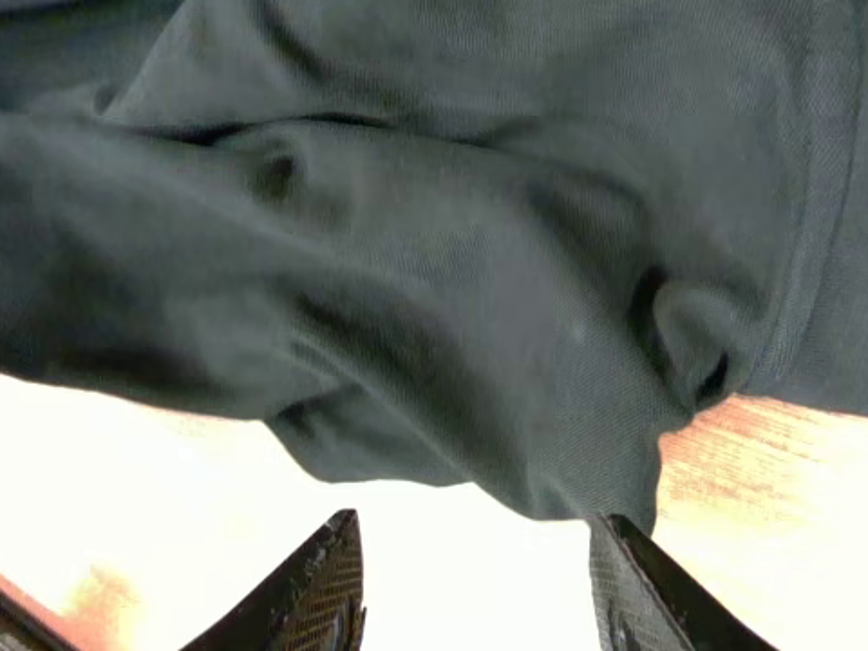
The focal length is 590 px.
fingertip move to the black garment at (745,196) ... right by 7.5 cm, up by 3.4 cm, forward by 10.1 cm
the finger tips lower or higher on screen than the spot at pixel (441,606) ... higher
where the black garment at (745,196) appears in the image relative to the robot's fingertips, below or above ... above
